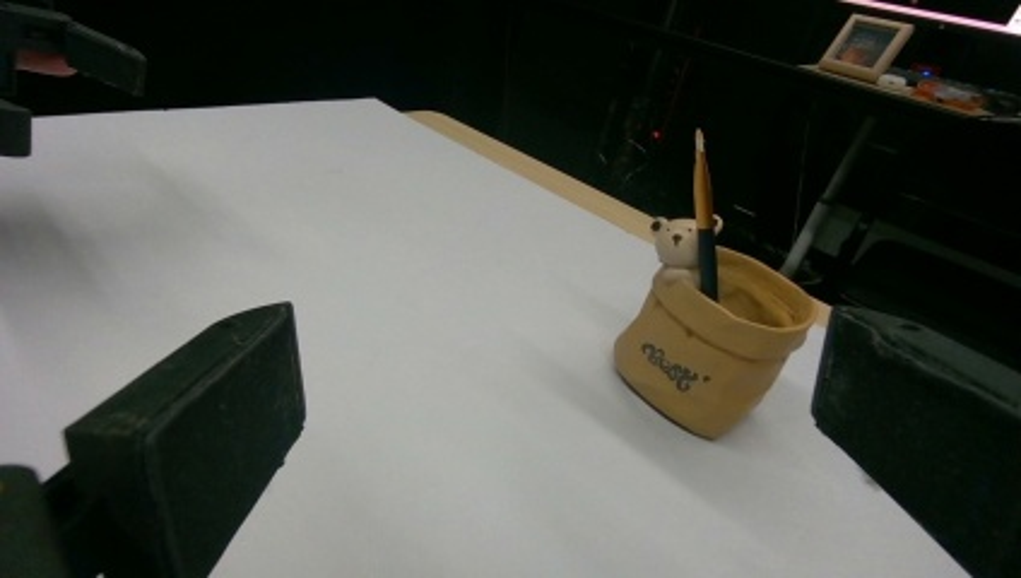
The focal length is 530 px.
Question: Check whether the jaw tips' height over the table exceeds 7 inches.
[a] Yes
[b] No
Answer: b

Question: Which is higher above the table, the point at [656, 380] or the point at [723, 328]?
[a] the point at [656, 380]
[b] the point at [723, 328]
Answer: b

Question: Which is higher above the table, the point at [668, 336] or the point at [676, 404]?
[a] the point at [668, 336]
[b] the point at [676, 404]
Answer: a

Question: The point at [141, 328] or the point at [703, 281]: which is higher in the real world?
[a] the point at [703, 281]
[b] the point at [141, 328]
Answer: a

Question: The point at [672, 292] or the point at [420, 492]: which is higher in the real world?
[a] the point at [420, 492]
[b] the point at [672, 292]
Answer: b

